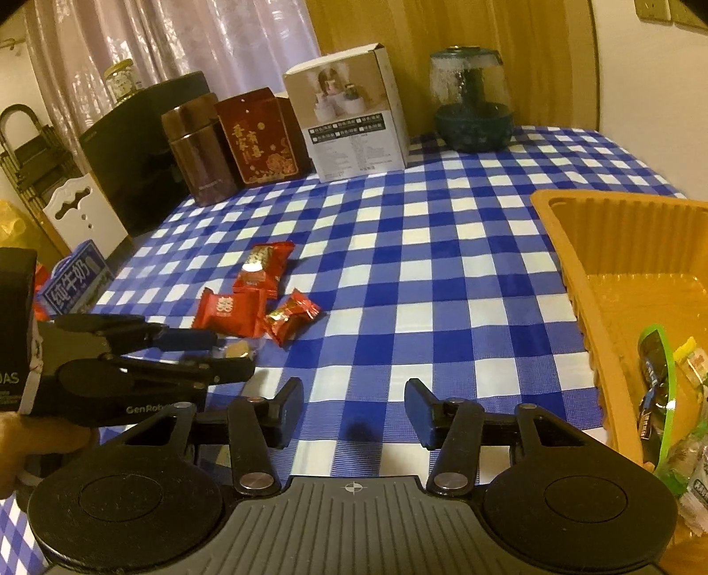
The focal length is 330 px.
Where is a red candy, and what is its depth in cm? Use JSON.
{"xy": [229, 314], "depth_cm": 26.7}
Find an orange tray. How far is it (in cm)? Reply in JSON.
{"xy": [632, 254], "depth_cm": 19.8}
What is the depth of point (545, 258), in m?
0.25
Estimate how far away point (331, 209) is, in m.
0.41
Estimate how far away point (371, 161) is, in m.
0.44
